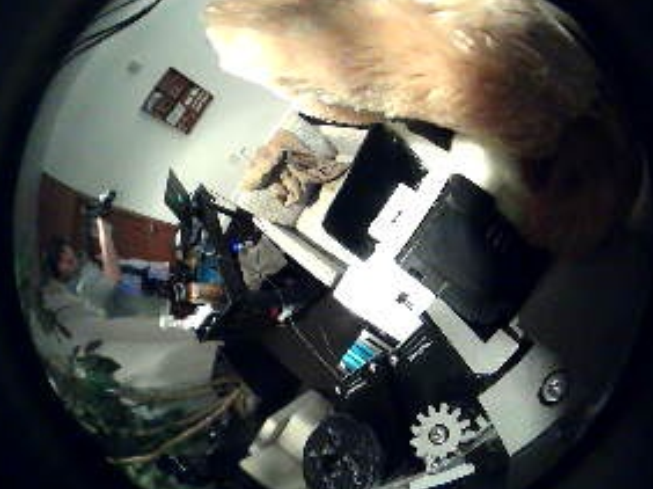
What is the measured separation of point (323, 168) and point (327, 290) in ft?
2.933

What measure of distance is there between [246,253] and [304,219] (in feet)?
2.168

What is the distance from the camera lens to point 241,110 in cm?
169.6

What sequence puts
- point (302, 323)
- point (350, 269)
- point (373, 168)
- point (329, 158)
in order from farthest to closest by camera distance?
point (302, 323) > point (329, 158) > point (350, 269) > point (373, 168)

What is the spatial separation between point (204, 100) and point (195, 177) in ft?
3.023

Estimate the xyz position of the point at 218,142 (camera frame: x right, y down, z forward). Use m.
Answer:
(-1.343, -1.225, 1.730)

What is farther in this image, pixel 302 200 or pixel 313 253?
pixel 302 200

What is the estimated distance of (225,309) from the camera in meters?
0.657

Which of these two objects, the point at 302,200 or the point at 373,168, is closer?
the point at 373,168

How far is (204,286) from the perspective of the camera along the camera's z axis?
0.633 m

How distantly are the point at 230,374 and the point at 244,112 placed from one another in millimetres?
2782

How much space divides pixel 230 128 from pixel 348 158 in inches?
69.08

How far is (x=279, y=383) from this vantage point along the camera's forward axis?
1.201 m

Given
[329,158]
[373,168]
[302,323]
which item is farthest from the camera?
[302,323]

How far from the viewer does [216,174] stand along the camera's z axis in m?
1.914

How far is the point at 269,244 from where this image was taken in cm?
130.7

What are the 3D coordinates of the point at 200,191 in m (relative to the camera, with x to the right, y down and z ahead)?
(-0.939, -0.376, 1.089)

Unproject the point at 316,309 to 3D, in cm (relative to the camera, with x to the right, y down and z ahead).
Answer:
(-8.5, 52.2, 136.9)

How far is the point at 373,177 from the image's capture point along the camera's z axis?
1.082 feet

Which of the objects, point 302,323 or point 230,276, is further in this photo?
point 302,323

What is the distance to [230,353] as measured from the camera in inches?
47.21

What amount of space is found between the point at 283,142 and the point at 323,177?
0.974ft

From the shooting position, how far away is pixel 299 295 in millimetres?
1123
